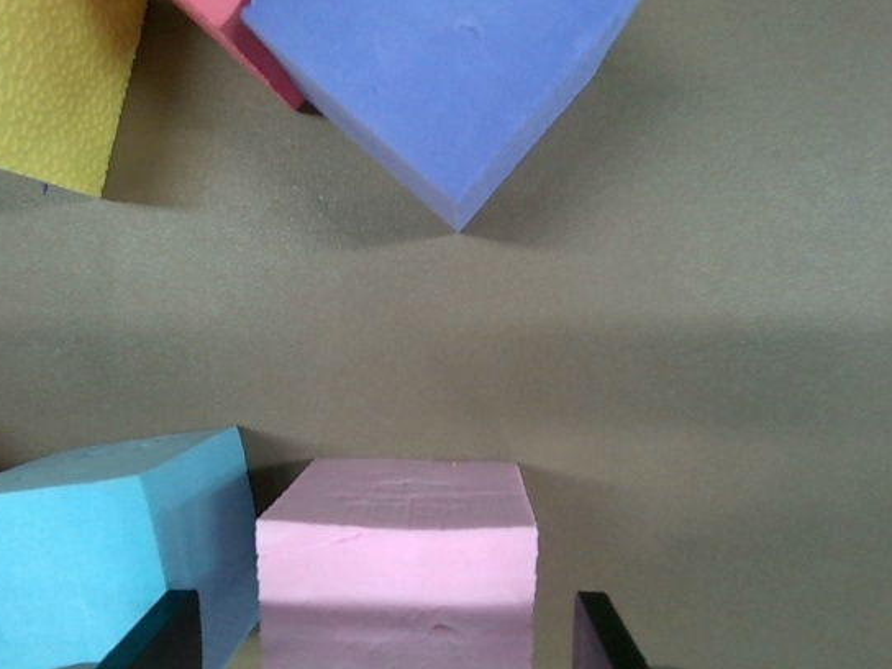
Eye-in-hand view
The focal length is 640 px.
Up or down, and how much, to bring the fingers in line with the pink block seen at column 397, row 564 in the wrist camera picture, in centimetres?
up by 2.5
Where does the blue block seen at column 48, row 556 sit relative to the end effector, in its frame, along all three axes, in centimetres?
left by 7.8, up by 2.4, back by 1.5
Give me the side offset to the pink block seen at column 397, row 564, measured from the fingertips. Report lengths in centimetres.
right by 0.4
